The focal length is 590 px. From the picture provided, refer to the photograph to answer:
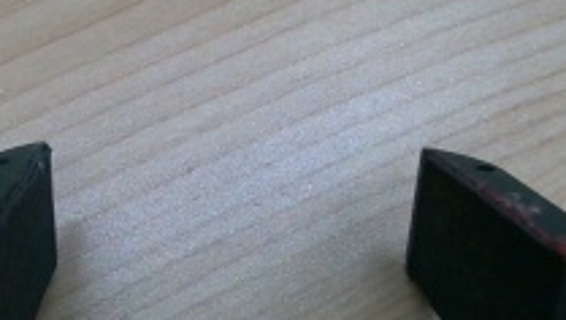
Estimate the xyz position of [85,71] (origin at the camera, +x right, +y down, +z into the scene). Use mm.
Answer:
(-43, -19, 122)

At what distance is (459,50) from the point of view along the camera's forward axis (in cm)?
14.2

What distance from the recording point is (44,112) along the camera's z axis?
11.6 centimetres

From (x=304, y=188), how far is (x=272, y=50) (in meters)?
0.035

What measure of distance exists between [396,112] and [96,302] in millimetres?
73

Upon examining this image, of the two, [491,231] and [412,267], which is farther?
[412,267]

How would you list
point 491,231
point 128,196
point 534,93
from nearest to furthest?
point 491,231 < point 128,196 < point 534,93

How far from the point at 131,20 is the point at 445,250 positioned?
84mm

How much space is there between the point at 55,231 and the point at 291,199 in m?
0.045

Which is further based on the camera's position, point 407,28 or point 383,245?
point 407,28

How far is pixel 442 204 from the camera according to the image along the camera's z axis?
3.53 inches

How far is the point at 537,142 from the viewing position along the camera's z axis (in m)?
0.132

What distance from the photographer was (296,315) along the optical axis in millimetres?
105

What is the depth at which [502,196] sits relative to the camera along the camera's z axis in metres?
0.081

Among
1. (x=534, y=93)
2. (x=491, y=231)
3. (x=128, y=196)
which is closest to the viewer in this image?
(x=491, y=231)

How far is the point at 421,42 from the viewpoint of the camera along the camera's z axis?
14.1cm

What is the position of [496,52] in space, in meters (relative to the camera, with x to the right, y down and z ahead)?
(0.047, -0.024, 0.143)

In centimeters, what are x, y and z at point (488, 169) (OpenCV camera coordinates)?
(2.8, 0.1, 9.0)

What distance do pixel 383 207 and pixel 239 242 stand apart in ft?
0.095

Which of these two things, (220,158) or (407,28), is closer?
(220,158)

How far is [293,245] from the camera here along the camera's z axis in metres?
0.111

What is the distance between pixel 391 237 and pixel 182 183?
4.1cm

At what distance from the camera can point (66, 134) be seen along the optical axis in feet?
0.375
